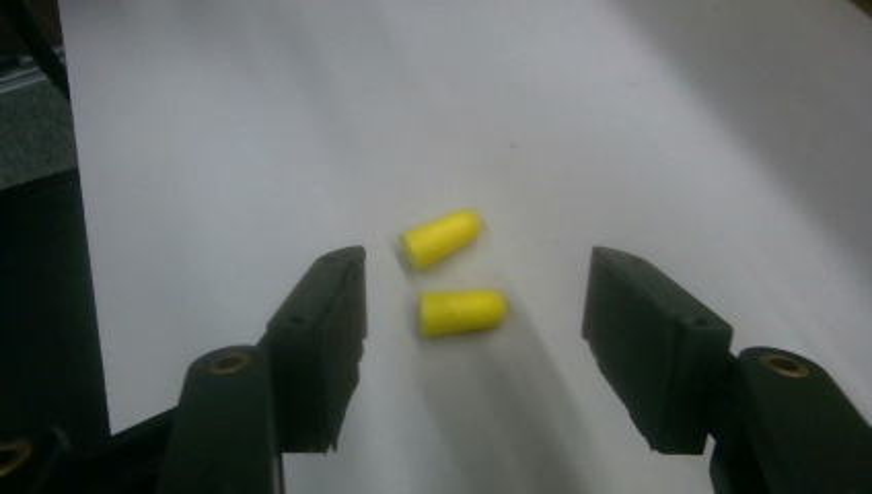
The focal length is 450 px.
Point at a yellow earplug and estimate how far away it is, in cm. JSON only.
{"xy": [455, 311], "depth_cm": 12.1}
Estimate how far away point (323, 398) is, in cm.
6.6
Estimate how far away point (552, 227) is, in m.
0.144
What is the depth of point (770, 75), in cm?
16.8
